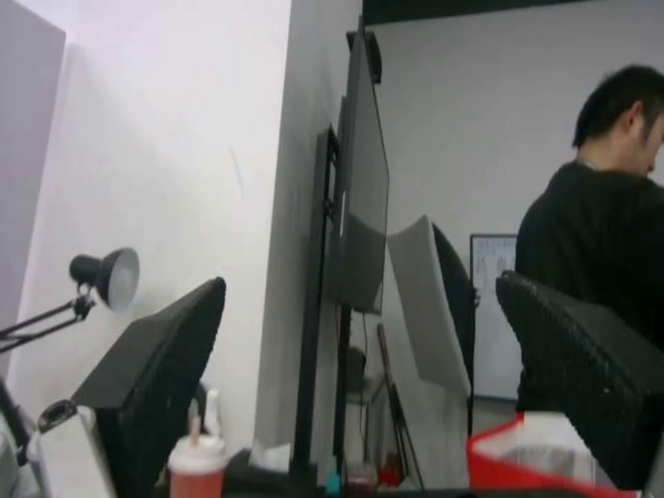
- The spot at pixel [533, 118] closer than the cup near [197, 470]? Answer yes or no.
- No
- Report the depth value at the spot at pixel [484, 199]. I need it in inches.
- 124.6 in
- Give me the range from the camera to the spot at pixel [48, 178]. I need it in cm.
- 113.9 cm
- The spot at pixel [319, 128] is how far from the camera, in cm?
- 128.9 cm
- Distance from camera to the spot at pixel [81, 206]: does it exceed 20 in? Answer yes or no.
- Yes
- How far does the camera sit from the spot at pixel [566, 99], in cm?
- 309.7 cm
